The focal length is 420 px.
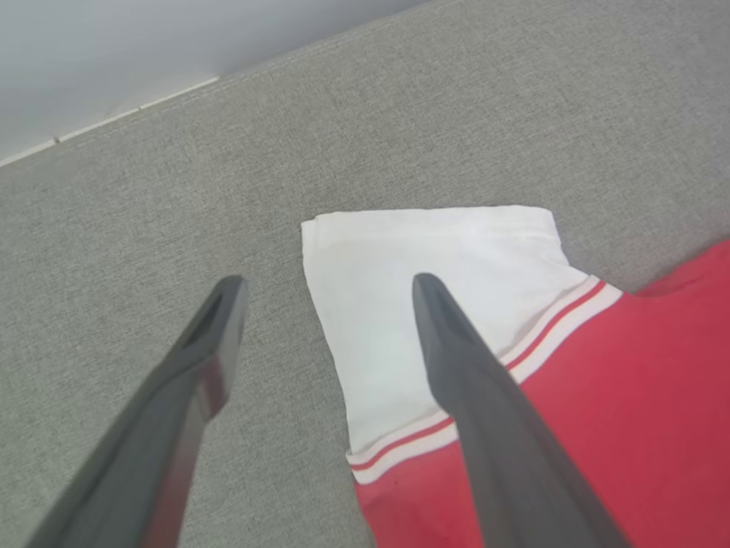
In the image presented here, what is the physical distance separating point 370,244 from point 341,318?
0.044 metres

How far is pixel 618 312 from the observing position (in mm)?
245

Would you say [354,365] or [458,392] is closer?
[458,392]

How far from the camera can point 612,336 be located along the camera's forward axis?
0.243 m

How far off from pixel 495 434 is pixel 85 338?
0.719 ft

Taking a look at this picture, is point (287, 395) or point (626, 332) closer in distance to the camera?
point (287, 395)

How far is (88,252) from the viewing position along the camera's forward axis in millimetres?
220

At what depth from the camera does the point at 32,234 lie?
0.722 feet

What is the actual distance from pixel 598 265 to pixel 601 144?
3.11 inches

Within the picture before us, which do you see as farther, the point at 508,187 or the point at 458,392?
the point at 508,187

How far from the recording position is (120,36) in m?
0.302

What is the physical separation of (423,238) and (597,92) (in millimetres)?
160

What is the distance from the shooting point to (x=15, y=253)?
21.7 cm

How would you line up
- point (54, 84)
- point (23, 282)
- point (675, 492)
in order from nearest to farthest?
point (23, 282), point (675, 492), point (54, 84)

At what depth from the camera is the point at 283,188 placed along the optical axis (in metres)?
0.237

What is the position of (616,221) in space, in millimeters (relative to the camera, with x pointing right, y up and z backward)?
(152, 32, -255)

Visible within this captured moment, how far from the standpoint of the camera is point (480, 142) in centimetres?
25.5

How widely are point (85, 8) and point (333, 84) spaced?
18.9 cm

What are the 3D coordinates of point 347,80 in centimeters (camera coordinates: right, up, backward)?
(-1.0, 12.2, -25.8)

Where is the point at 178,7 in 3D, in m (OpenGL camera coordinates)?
(-0.140, 0.201, -0.298)

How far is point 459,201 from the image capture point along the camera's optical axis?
246mm

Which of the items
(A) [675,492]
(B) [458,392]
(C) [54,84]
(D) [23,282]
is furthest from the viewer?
(C) [54,84]

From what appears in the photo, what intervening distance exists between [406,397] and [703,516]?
7.26 inches
